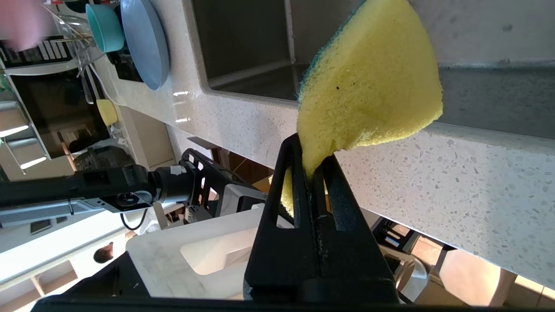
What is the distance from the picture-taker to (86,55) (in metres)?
0.967

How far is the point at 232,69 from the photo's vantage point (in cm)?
53.4

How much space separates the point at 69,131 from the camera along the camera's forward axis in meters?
1.241

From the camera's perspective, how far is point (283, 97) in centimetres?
37.6

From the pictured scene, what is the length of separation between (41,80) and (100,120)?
0.261 metres

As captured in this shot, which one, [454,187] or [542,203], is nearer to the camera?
[542,203]

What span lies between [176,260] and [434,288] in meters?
1.093

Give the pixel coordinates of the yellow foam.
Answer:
(368, 95)

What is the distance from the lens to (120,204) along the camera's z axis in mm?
570

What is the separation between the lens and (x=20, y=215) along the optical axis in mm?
460

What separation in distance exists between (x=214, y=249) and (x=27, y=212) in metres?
0.339

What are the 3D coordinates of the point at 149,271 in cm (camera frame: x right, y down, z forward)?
(-14.4, 13.1, 30.7)

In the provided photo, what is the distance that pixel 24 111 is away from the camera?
111.9cm

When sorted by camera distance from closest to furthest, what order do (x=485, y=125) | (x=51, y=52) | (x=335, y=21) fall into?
(x=485, y=125) < (x=335, y=21) < (x=51, y=52)

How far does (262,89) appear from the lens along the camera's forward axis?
0.440 m

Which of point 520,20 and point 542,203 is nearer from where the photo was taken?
point 542,203

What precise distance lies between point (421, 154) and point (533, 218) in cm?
8.3

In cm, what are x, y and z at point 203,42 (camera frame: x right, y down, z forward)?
(-13.3, -19.8, 49.2)
